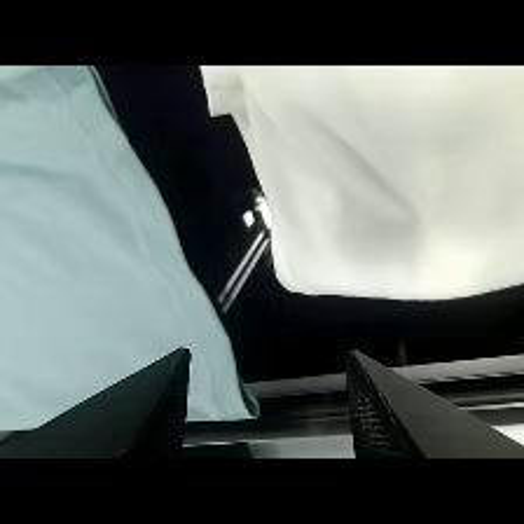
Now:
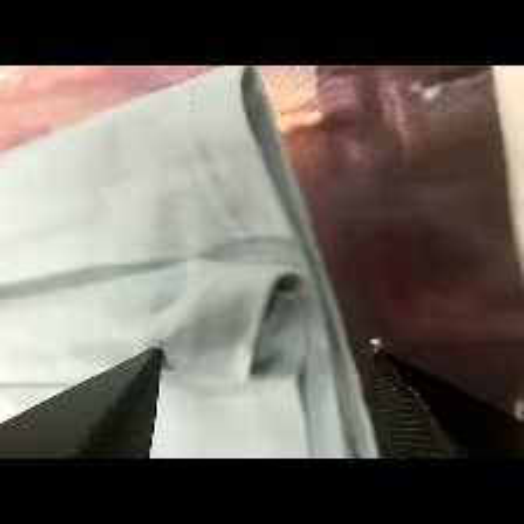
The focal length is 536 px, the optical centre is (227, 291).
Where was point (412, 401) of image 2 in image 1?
on the gripper
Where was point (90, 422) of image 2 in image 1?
on the gripper
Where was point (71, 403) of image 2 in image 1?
on the gripper
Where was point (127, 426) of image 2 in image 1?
on the gripper
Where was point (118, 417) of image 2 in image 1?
on the gripper
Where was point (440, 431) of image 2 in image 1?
on the gripper
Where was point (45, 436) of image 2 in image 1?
on the gripper
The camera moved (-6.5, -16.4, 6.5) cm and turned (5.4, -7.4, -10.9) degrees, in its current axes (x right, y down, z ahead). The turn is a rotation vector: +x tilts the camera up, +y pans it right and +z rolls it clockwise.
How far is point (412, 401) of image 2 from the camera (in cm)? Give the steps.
In image 1: it moves with the camera, so can't triangulate
Depth by eye ≈ 14.1 cm
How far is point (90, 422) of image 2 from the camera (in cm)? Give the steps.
In image 1: it moves with the camera, so can't triangulate
Depth by eye ≈ 12.7 cm
